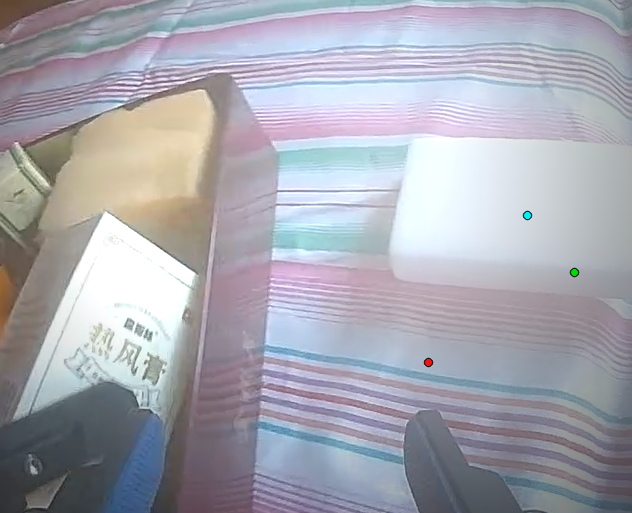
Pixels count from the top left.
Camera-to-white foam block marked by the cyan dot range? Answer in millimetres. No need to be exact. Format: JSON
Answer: {"value_mm": 174}
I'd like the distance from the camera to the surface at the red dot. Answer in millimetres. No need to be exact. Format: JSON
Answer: {"value_mm": 182}
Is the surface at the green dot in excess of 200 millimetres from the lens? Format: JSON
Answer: {"value": false}
